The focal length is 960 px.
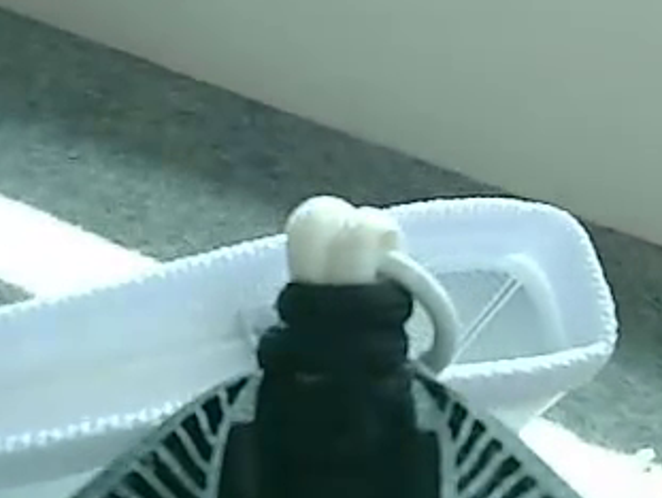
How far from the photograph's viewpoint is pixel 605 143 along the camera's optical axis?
519 millimetres

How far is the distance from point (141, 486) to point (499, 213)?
82mm

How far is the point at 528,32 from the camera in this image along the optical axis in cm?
50.6

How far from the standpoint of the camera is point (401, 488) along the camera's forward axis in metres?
0.126

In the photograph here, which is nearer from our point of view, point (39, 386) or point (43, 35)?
point (39, 386)

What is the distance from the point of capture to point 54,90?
574 millimetres

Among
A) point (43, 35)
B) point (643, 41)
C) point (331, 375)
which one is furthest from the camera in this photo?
point (43, 35)

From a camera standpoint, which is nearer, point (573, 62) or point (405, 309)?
point (405, 309)

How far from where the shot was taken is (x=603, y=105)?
509 millimetres

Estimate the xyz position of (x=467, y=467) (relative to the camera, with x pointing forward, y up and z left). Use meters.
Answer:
(0.110, -0.025, -0.016)

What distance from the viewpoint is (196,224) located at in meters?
0.485

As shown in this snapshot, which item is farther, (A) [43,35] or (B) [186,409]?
(A) [43,35]

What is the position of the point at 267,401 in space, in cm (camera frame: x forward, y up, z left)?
(12.6, -2.0, 0.8)

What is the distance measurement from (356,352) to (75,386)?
42mm

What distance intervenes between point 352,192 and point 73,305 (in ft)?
1.301

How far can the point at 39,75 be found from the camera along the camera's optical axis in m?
0.585

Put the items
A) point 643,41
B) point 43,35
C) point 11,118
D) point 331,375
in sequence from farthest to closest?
point 43,35, point 11,118, point 643,41, point 331,375

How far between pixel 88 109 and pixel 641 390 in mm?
341

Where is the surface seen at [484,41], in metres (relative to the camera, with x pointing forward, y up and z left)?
(0.520, 0.114, -0.084)

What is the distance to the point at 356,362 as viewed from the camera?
125mm

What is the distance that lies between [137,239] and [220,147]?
0.100m

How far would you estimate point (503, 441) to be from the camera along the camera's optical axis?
0.113m

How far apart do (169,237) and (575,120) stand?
0.228 meters
